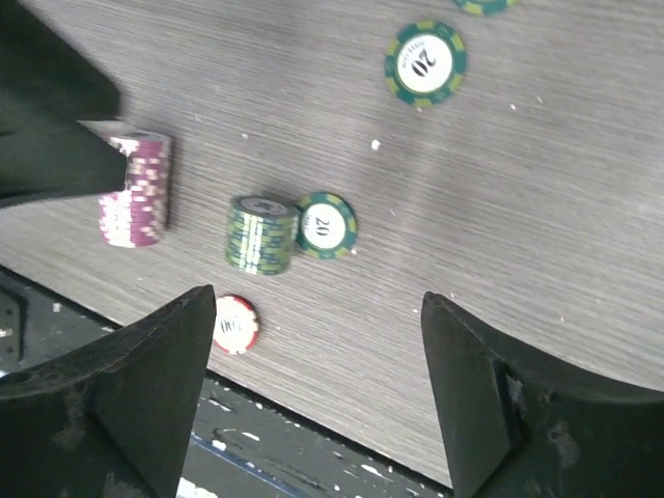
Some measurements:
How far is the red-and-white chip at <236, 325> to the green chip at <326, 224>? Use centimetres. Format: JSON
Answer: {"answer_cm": 10.3}
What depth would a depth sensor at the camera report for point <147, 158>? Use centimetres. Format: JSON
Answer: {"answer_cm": 26.2}
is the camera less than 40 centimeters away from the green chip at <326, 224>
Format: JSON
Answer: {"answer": true}
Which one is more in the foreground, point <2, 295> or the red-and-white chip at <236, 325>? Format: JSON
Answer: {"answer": "red-and-white chip at <236, 325>"}
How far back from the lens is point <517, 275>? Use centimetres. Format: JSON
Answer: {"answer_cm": 23.7}
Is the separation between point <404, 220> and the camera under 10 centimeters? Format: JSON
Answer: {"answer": false}
